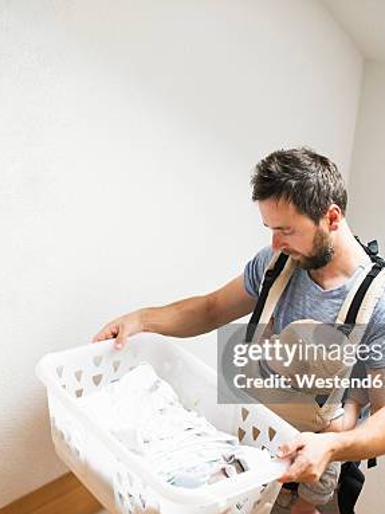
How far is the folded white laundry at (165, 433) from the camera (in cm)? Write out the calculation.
Opposite edges: (81, 398), (273, 460)
Actual size ≈ 37.3 cm
Size in the image = sqrt((273 - 81)^2 + (460 - 398)^2) = 202 px
Focal length ≈ 640 px
Distance = focal length * actual size / size in the image = 640 * 37.3 / 202 = 118.2 cm
